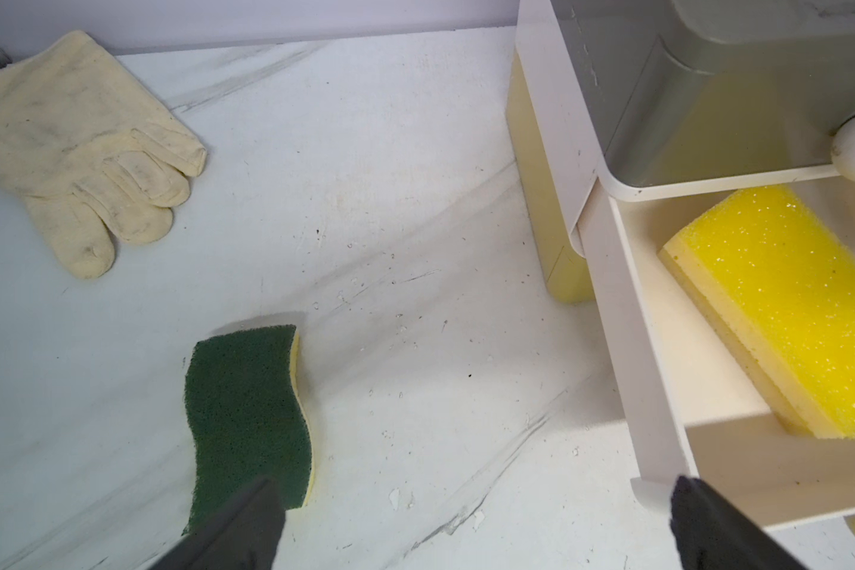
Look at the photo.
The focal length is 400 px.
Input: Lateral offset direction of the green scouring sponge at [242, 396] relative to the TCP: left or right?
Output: left
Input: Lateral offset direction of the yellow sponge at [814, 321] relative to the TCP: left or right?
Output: right
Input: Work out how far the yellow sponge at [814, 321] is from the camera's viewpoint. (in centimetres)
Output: 19.3
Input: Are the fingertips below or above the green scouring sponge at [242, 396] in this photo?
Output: below
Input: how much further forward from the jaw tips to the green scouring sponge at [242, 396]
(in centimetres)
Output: 13.8
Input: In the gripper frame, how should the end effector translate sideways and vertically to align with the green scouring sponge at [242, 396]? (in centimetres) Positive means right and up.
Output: (-15.6, -9.8)
